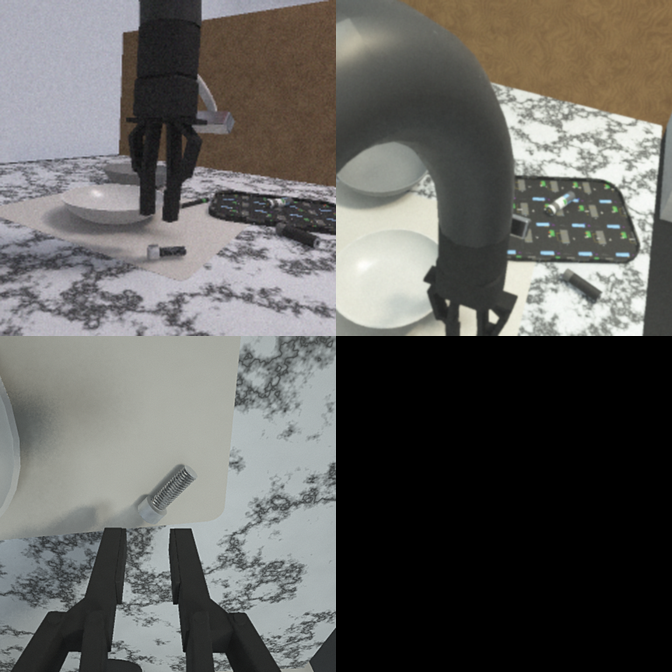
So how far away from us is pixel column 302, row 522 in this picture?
around 22.1 cm
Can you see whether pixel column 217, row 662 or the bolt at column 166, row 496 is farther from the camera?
pixel column 217, row 662
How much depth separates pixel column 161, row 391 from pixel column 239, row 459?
around 3.2 cm
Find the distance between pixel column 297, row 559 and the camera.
around 24.9 cm
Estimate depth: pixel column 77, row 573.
around 23.9 cm
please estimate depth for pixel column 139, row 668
around 36.6 cm
